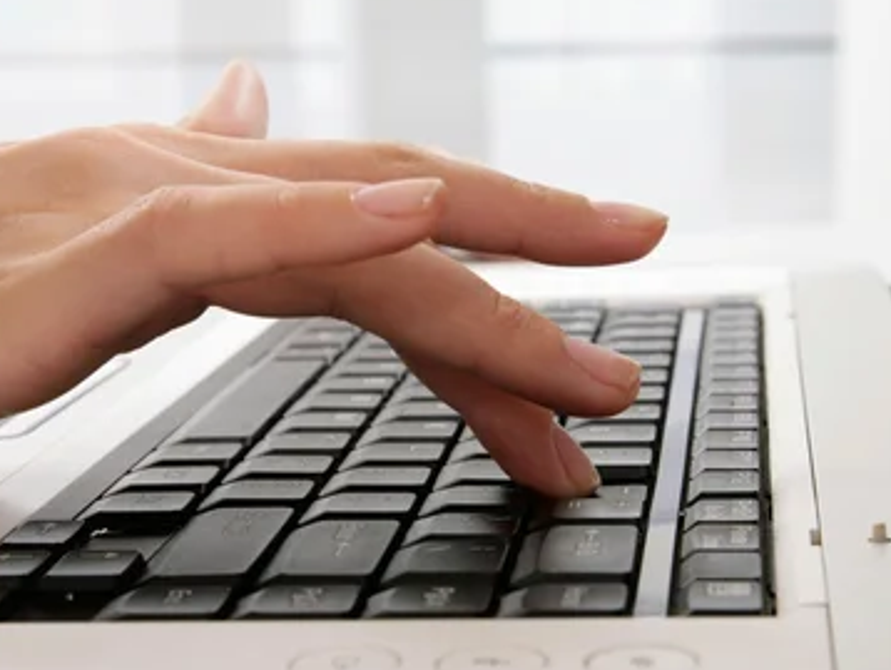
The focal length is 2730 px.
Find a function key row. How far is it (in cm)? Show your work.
Pixel: (727, 474)
Opposite edges: (720, 613), (735, 305)
Size in the image = sqrt((735 - 720)^2 + (613 - 305)^2) = 308 px
Real size: about 5.2 cm
Distance = focal length * real size / size in the image = 2730 * 5.2 / 308 = 46.1 cm
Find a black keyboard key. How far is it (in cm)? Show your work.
Pixel: (252, 402)
Opposite edges: (180, 437), (322, 362)
Size in the image = sqrt((322 - 180)^2 + (437 - 362)^2) = 161 px
Real size: about 3.2 cm
Distance = focal length * real size / size in the image = 2730 * 3.2 / 161 = 54.3 cm
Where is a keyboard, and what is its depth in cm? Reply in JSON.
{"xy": [411, 494], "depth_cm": 46.4}
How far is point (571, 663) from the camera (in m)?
0.374
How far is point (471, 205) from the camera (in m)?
0.503
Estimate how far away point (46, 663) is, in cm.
38.1
